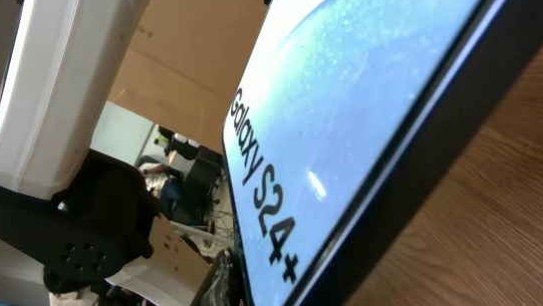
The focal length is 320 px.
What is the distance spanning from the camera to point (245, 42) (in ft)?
2.78

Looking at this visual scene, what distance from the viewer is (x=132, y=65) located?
81.8 centimetres

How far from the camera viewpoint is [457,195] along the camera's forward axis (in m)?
0.41

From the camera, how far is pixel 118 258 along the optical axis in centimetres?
26.1

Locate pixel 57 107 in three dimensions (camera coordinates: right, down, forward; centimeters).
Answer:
(-13.7, -2.9, 19.9)

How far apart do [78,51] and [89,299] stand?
6.431 feet

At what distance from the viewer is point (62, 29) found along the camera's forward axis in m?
0.18

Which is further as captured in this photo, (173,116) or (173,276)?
(173,116)

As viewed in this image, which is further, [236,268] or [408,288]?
[408,288]

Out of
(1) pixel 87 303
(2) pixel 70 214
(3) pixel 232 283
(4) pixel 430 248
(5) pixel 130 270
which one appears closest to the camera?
(3) pixel 232 283

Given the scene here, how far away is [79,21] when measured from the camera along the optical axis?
177mm

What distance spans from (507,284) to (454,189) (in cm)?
12.0

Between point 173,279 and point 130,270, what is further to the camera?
point 173,279

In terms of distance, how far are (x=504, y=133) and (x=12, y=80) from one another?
1.556ft

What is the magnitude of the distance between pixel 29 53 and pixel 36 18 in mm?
22

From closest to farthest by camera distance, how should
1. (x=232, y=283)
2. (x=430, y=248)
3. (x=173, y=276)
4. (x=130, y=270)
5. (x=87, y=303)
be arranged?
(x=232, y=283), (x=130, y=270), (x=173, y=276), (x=430, y=248), (x=87, y=303)

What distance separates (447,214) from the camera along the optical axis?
406mm

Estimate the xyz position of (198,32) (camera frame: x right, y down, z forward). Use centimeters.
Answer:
(-18.9, -31.2, 82.4)

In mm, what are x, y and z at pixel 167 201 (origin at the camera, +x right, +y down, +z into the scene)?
(-1202, 566, 3693)

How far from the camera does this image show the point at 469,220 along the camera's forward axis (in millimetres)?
380

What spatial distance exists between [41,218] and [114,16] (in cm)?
16.0

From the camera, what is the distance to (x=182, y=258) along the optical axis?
0.33 m

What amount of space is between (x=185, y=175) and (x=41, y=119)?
371.4cm
